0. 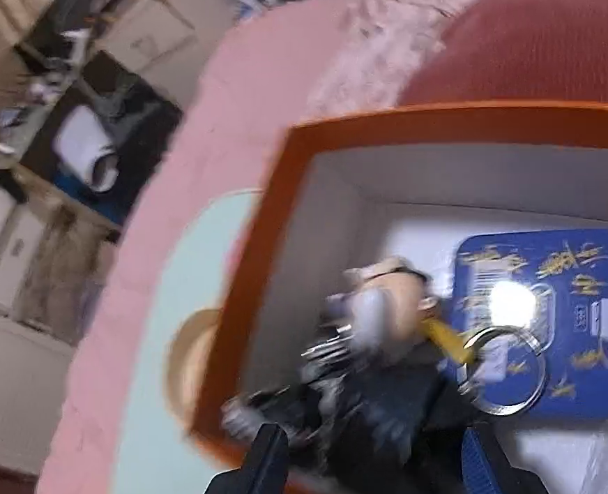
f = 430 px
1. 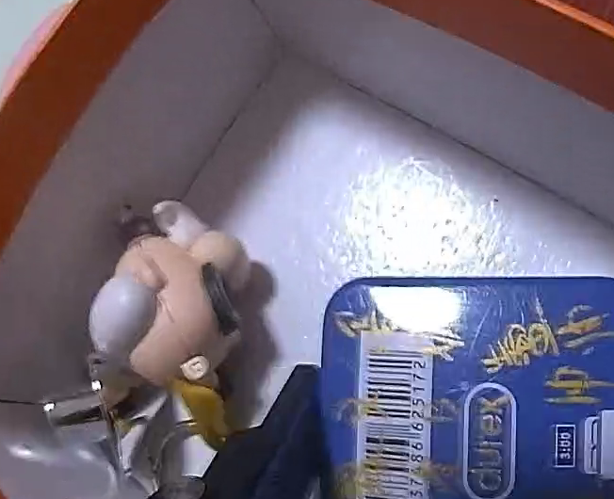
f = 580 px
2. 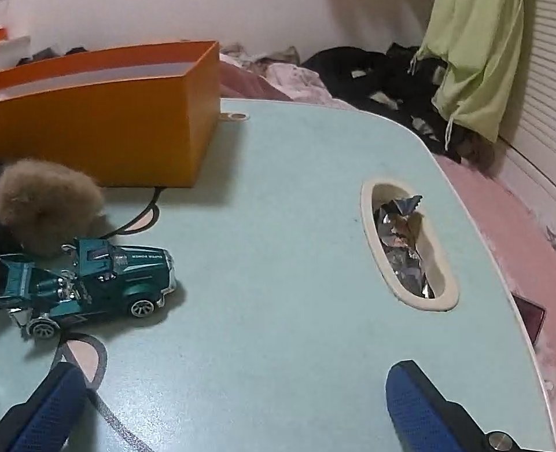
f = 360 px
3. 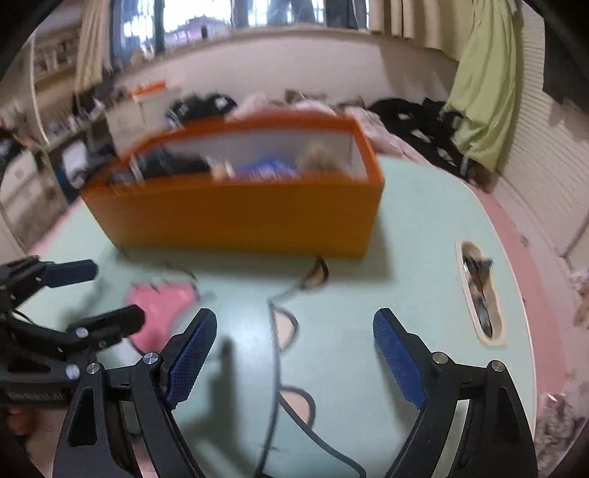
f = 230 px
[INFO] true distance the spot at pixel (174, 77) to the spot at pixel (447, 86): 1.809 m.
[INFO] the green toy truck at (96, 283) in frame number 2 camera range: 0.123 m.
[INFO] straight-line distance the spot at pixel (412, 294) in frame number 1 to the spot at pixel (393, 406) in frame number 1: 0.022 m.
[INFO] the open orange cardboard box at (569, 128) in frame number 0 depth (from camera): 0.108 m.
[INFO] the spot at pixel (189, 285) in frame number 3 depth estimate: 0.164 m.
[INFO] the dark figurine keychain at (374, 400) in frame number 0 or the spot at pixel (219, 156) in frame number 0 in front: The dark figurine keychain at (374, 400) in frame number 0.
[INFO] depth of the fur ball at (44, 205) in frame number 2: 0.140 m.
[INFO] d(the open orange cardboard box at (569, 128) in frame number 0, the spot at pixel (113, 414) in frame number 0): 0.819 m.
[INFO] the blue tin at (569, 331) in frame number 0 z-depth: 0.114 m.
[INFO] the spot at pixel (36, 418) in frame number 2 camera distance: 0.064 m.
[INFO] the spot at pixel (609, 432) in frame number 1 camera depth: 0.093 m.
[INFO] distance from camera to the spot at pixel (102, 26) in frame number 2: 1.214 m.
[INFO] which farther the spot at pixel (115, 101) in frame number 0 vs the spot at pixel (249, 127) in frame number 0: The spot at pixel (115, 101) in frame number 0.
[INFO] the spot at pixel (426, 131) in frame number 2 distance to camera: 1.150 m.
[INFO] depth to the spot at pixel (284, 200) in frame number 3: 0.137 m.
